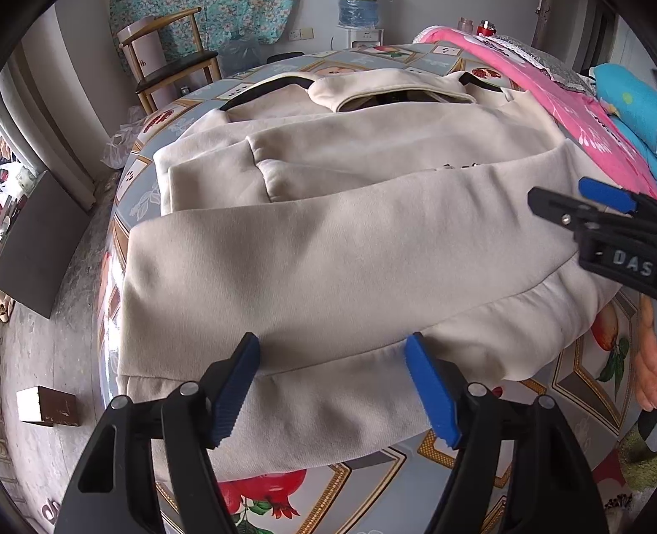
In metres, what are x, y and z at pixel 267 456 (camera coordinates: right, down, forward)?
(-0.028, 0.085, 0.092)

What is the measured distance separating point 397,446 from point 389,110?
276 millimetres

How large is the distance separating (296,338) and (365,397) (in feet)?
0.14

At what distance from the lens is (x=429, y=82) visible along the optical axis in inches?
9.42

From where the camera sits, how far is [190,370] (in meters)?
0.11

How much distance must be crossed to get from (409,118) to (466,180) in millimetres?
113

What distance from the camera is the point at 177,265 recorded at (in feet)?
0.42

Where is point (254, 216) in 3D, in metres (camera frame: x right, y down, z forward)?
(-0.042, -0.029, 0.142)

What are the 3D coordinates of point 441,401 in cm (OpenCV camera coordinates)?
(3.9, 4.6, 7.4)

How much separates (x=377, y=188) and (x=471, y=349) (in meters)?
0.11

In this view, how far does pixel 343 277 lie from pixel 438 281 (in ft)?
0.17

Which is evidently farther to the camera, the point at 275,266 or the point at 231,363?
the point at 275,266

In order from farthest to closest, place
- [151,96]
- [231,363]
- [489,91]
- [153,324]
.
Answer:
[151,96], [489,91], [153,324], [231,363]

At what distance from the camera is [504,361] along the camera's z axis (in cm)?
10.8

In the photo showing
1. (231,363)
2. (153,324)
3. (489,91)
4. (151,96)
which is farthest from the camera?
(151,96)

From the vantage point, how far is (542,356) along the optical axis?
103 millimetres

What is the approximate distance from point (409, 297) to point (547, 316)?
0.09m

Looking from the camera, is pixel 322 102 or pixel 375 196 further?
pixel 322 102

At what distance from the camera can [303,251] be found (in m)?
0.14

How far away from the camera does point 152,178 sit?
0.23 meters

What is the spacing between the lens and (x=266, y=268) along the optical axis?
0.13 meters

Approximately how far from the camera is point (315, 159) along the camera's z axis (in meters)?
0.19
